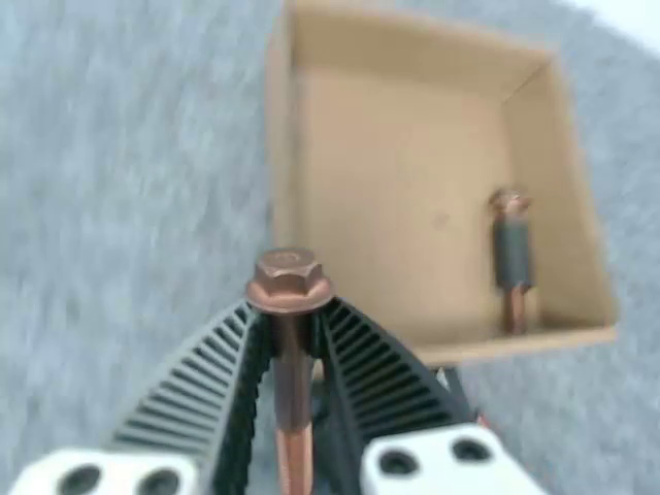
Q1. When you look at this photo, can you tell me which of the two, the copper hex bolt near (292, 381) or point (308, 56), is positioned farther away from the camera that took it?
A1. Point (308, 56)

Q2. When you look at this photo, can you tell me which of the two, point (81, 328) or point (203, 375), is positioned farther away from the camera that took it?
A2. Point (81, 328)

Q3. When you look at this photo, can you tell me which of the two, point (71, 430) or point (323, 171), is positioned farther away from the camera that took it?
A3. Point (323, 171)

